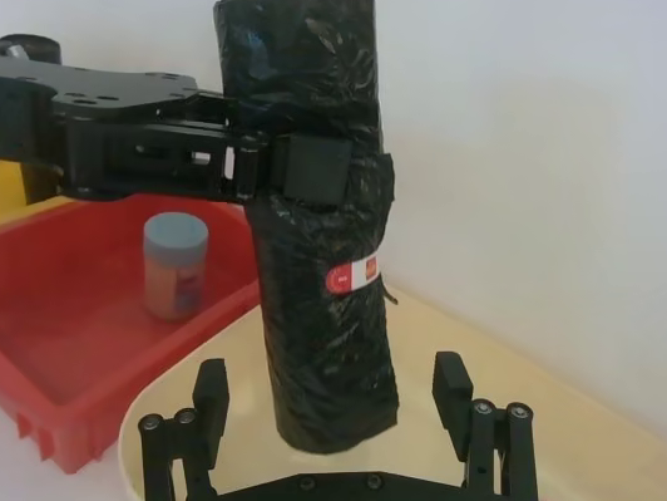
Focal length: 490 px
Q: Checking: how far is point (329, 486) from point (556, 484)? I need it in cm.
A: Approximately 31.6cm.
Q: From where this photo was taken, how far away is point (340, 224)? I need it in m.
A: Approximately 0.146m.
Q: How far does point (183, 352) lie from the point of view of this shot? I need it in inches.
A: Approximately 12.0in.
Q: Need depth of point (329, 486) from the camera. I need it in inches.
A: Approximately 4.2in.
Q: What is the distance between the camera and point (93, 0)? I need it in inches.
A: Approximately 18.8in.
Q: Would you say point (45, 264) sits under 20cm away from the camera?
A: Nope.
